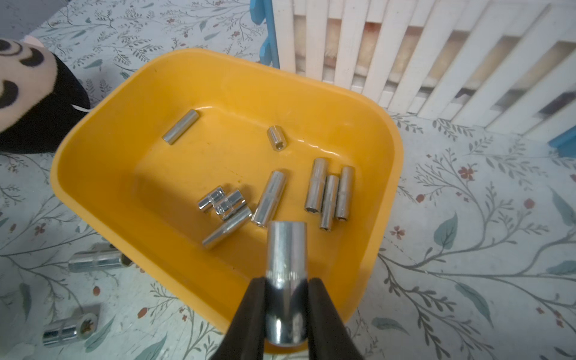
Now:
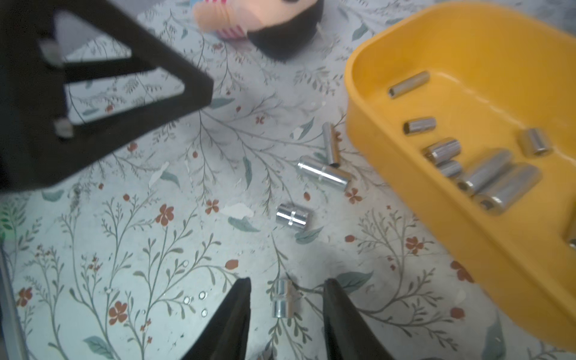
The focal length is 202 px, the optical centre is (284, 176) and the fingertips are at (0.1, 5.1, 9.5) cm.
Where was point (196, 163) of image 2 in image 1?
out of view
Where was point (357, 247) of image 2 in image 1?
[150, 318]
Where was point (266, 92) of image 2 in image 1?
[47, 194]
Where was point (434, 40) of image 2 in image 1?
[178, 84]
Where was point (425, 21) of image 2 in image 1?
[147, 77]
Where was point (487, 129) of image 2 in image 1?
[248, 140]
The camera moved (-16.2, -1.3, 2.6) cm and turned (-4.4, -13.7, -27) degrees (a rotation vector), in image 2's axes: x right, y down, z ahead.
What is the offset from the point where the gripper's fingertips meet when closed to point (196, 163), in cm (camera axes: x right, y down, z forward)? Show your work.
Same point in image 1: out of view, so can't triangulate
Depth by eye ≈ 22.0 cm
Right of the camera = (x - centre x) · depth / focal length = (196 - 284) · 22.0 / 202 = -9.6 cm
Down from the camera = (y - centre y) · depth / focal length = (163 - 176) · 22.0 / 202 = -1.4 cm
Offset = (right, down, depth) - fingertips = (-9.6, -1.4, 22.0) - (0.1, 5.1, 9.5) = (-9.7, -6.5, 12.5) cm
Between the fingers? no
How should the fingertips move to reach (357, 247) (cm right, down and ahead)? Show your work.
Same point in image 1: (150, 318)
Lens distortion: small
Without the rotation = (150, 318) rotated by (4.4, 13.7, 27) degrees = (177, 227)
Disparity in x = 177 - 357 = -180 px
Pixels from centre = 177 - 284 = -107 px
Depth = (focal length · move right - pixels from centre · move ahead) / disparity = (202 · (-16.2) - (-107) · 2.6) / (-180) = (-3272.4 - (-278.2)) / (-180) = -2994.2 / (-180) = 16.6 cm
Right of the camera ≈ 6.0 cm
Down from the camera ≈ 5.5 cm
Offset = (right, down, depth) - fingertips = (6.0, 5.5, 16.6) - (0.1, 5.1, 9.5) = (5.9, 0.4, 7.1) cm
Between the fingers? no
